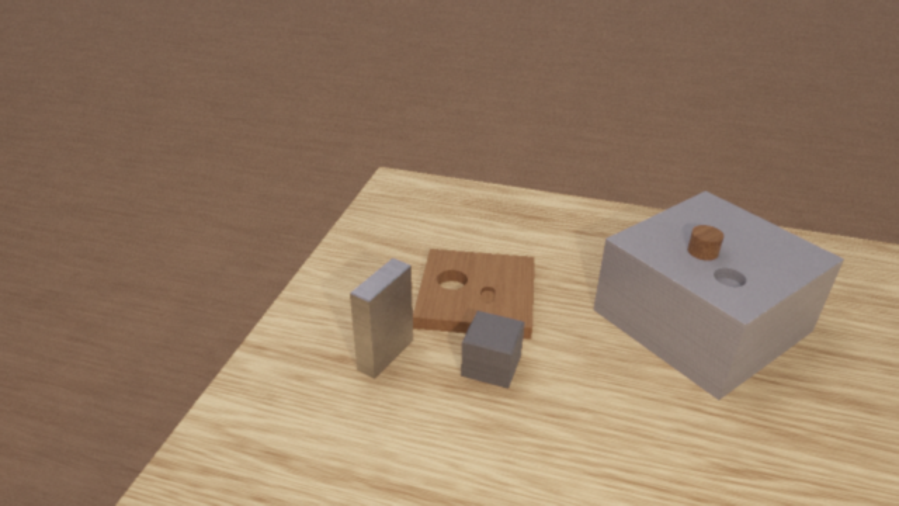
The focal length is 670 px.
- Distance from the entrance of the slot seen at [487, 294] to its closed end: 0.2 inches
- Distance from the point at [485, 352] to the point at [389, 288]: 3.2 inches
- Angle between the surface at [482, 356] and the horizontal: 90 deg
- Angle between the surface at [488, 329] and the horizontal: 0 deg
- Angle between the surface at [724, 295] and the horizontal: 0 deg
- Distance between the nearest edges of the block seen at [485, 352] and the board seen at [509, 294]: 0.5 inches
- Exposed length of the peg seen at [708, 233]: 0.7 inches
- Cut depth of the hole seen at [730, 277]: 0.3 inches
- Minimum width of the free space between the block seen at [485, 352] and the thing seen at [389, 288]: 1.9 inches
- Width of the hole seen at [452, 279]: 1.1 inches
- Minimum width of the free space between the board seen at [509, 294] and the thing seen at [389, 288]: 0.5 inches
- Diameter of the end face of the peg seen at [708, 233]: 0.9 inches
